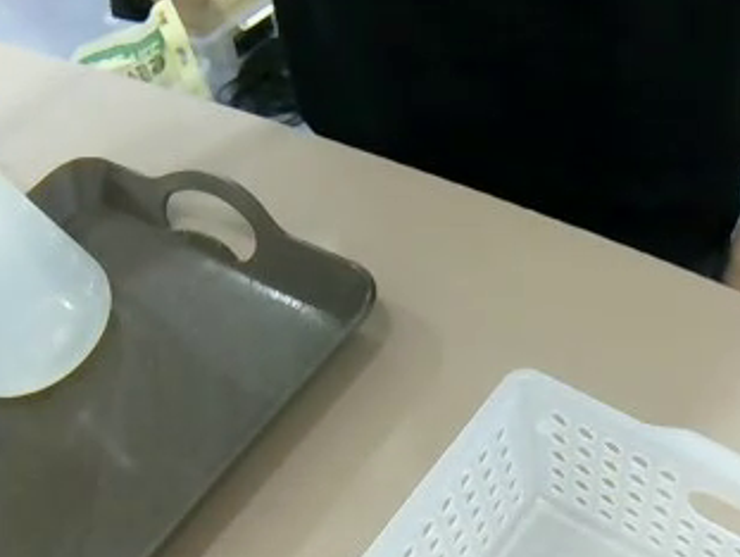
Point [36, 274] has a depth from the camera of 44 cm.
In this photo, of point [600, 370] and point [20, 22], the one closer to the camera is point [600, 370].
The real-world distance between point [103, 367] and point [355, 51] is approximately 26 cm.
The Euclidean distance from point [600, 370] to point [36, 274] measures 30 cm.
Comparing point [355, 51] and point [103, 367], the more distant object is point [355, 51].
The estimated depth of point [320, 317] from the camera is 46 cm.
The depth at point [132, 132] is 64 cm.
In the real scene, point [132, 132] and point [320, 317] are separated by 27 cm, point to point.
